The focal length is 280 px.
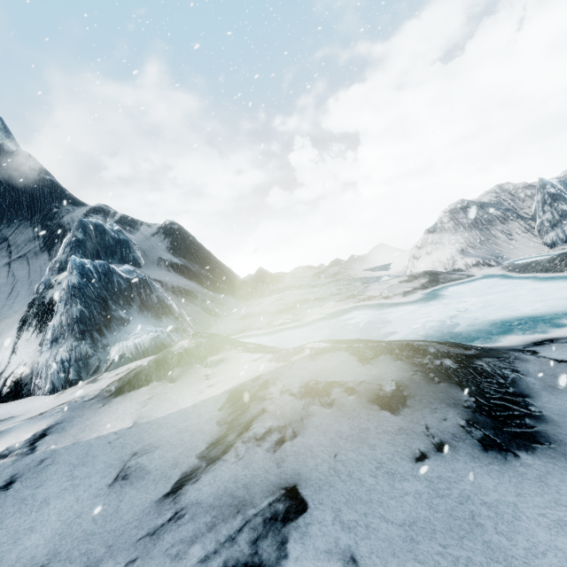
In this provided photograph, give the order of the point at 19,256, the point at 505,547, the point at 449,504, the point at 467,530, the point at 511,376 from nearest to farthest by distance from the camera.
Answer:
the point at 505,547
the point at 467,530
the point at 449,504
the point at 511,376
the point at 19,256

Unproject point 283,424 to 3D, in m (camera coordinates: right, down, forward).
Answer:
(-0.01, 2.10, 4.21)

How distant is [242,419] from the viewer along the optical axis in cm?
472

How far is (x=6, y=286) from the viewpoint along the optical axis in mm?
21359

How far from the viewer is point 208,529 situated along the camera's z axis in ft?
9.18

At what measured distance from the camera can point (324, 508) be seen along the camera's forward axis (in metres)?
2.79

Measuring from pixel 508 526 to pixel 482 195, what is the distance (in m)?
30.8

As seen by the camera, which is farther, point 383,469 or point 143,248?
point 143,248

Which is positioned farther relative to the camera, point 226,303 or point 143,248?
point 143,248

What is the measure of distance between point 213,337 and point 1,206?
3519 cm

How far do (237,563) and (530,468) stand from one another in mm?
2951

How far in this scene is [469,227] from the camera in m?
21.7

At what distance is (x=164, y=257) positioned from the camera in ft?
84.3

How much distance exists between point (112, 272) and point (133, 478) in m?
15.1

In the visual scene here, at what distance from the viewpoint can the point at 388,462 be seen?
3221 mm

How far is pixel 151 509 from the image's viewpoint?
340 centimetres

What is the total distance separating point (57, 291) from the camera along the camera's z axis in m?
15.7

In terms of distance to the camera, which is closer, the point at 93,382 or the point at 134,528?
the point at 134,528

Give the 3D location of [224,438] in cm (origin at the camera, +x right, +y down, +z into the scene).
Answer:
(-91, 239, 439)

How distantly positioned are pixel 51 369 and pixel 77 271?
608 centimetres

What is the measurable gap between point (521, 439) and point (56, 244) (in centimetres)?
3345

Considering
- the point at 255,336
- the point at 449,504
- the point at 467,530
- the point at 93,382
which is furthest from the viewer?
the point at 255,336

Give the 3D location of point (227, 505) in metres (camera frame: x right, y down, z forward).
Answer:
(-0.60, 2.37, 3.03)
